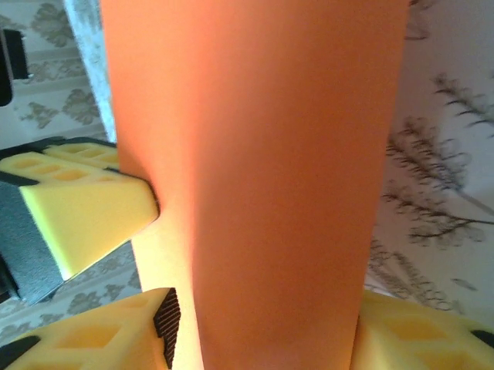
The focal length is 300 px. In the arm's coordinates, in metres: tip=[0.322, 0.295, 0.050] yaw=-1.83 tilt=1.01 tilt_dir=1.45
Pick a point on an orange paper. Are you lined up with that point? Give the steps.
Orange paper: pixel (252, 104)
Spot straight below the gripper: (253, 299)
Offset right in the picture ≈ -0.002 m
Offset up in the picture ≈ 0.061 m
Picture right, in the arm's axes = (cos(yaw), sin(yaw)) = (cos(-1.83), sin(-1.83)) = (-0.256, -0.967)
Picture up, in the arm's axes = (-sin(yaw), cos(yaw)) = (0.967, -0.256)
Move = offset right · picture right + offset up · picture up = -0.002 · (-0.256, -0.967) + 0.061 · (0.967, -0.256) = (0.059, -0.014) m
Target = tip + move = (0.322, 0.295) + (0.059, -0.014) = (0.381, 0.281) m
Length of the move = √(0.059² + (-0.014)²) = 0.061 m
Lined up (within 0.02 m)? 0.061 ≥ 0.02, so no
